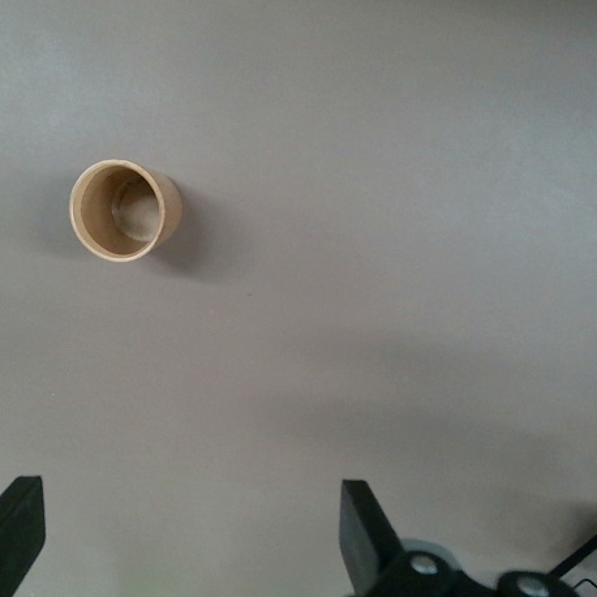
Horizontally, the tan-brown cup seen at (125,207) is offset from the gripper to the left.
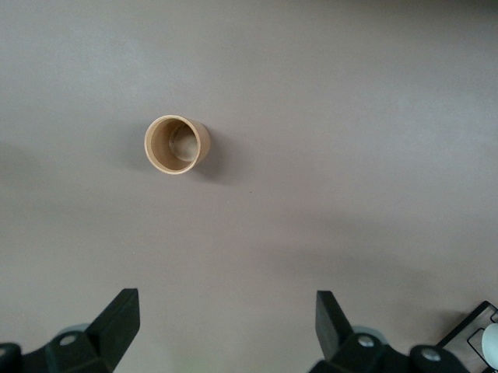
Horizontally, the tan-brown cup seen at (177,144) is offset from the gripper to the left.
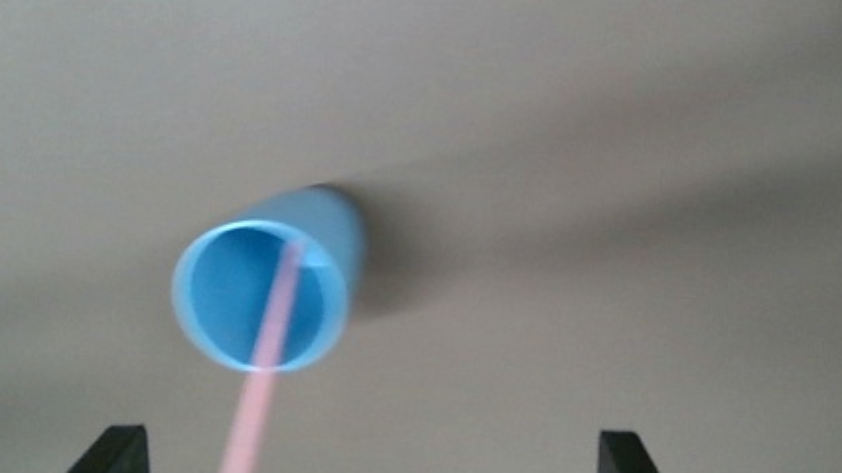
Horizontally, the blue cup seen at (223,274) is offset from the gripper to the left.
